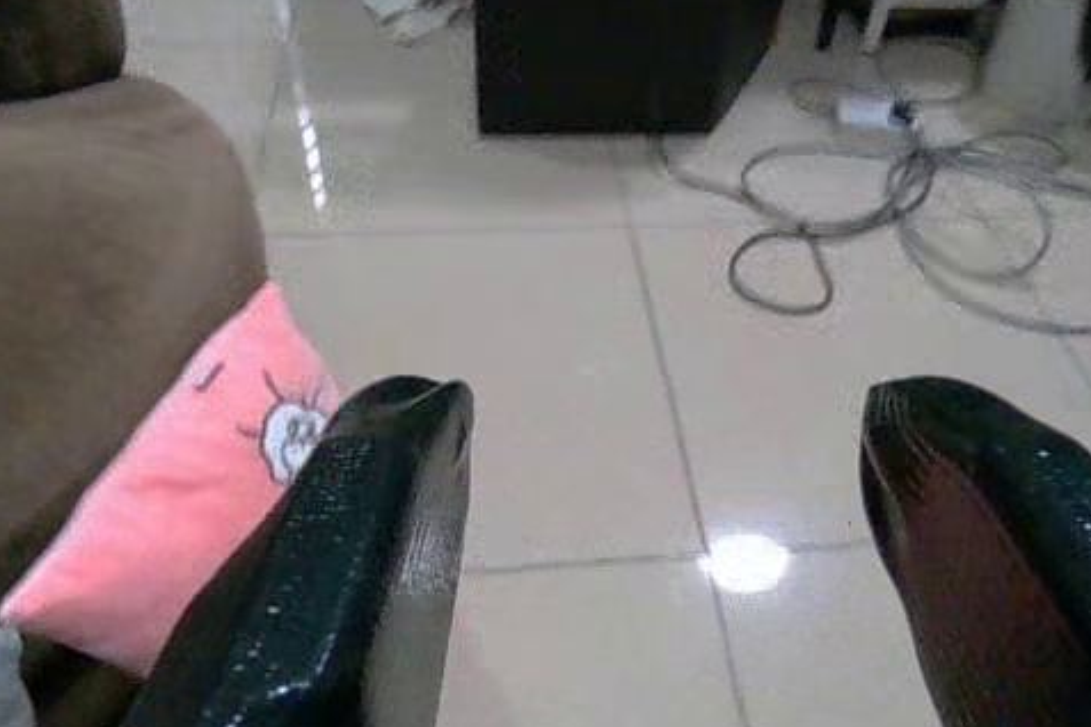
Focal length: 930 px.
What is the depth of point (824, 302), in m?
1.189
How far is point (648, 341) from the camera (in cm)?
112.9
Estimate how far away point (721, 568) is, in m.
0.926
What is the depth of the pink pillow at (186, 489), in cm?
58.6
